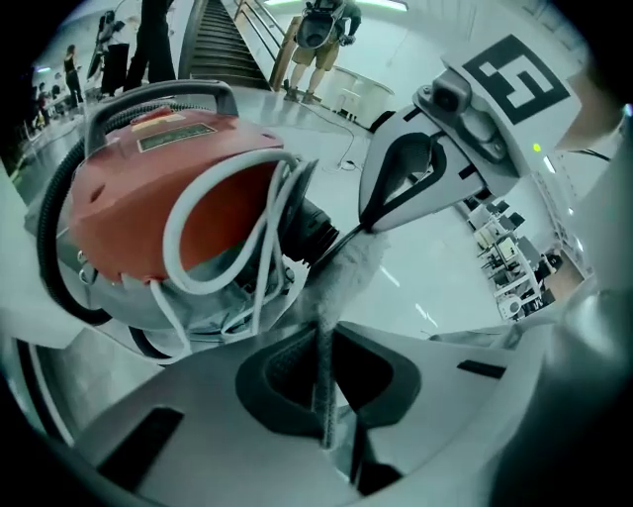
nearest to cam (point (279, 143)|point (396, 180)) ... point (279, 143)
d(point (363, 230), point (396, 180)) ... 0.06 m
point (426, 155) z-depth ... 0.11 m
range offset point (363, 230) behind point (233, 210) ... 0.04 m
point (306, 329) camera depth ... 0.09 m
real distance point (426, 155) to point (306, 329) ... 0.18 m
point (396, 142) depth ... 0.10 m
